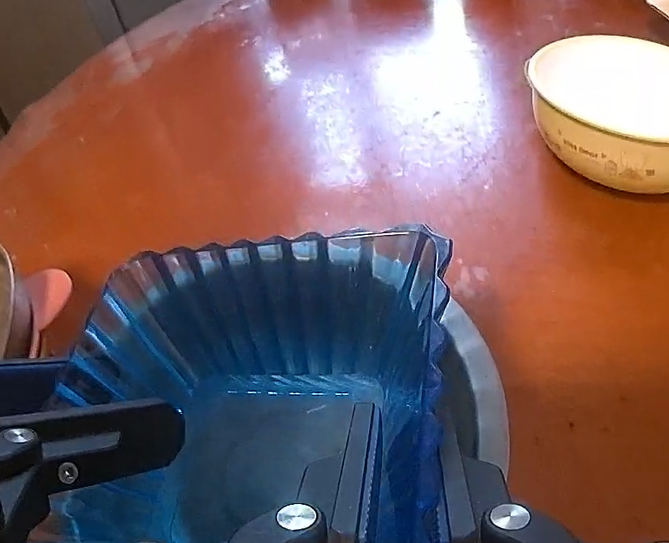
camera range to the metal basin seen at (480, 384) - 5.0 inches
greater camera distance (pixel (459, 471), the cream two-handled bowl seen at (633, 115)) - The cream two-handled bowl seen at (633, 115)
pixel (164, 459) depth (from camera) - 4.8 inches
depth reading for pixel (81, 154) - 15.3 inches
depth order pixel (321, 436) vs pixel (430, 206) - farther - Pixel (430, 206)
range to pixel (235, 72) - 16.3 inches
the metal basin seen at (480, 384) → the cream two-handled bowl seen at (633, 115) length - 6.0 inches
